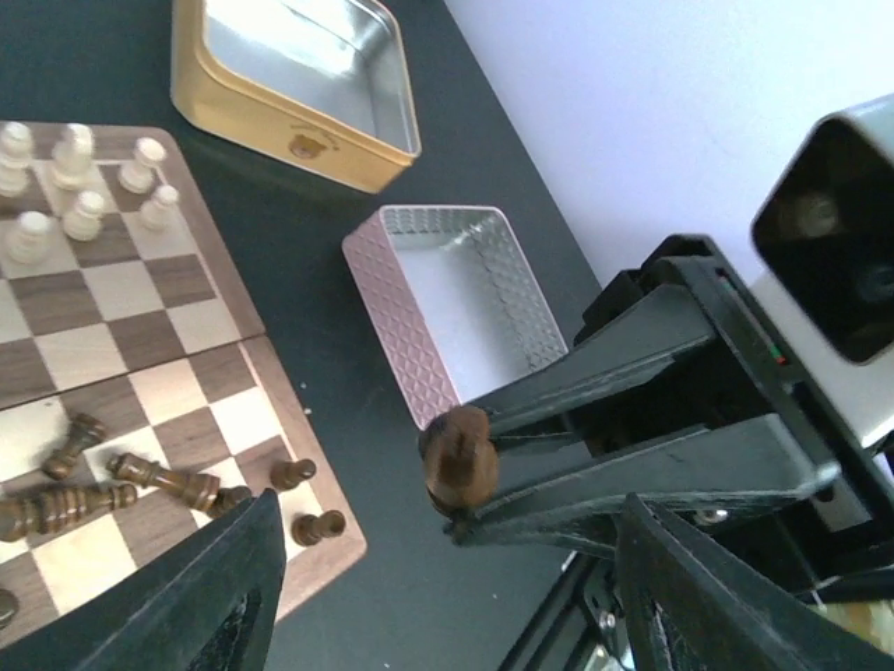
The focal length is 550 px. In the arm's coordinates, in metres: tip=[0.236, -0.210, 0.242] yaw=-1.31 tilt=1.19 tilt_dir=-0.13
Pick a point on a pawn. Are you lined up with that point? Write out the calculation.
Pawn: pixel (81, 222)
Spot straight below the gripper: (95, 628)
Offset right in the image ≈ -0.073 m
Offset up in the image ≈ 0.169 m
Image right, in the arm's axes = (cos(yaw), sin(yaw)) = (cos(-1.31), sin(-1.31)) = (0.258, -0.966)
Image up, in the arm's axes = (-sin(yaw), cos(yaw)) = (0.966, 0.258)
Move = offset right * image right + offset up * image up = -0.073 * (0.258, -0.966) + 0.169 * (0.966, 0.258) = (0.144, 0.114) m
Goal = tip + move = (0.236, -0.210) + (0.144, 0.114) = (0.380, -0.096) m
Length of the move = sqrt(0.144^2 + 0.114^2) = 0.184 m
Lined up (within 0.02 m)? 0.184 >= 0.02, so no
